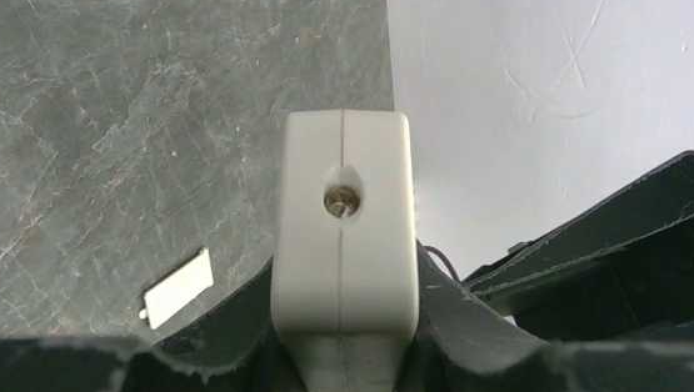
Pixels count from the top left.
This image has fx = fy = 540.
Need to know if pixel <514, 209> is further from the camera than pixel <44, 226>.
yes
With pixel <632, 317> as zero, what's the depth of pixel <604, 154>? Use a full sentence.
In this image, pixel <604, 154> is behind pixel <632, 317> by roughly 54.0 cm.
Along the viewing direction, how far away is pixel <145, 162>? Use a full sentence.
In this image, the depth of pixel <145, 162> is roughly 30.7 cm.
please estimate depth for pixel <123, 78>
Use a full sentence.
Pixel <123, 78> has a depth from the camera of 28.6 cm.
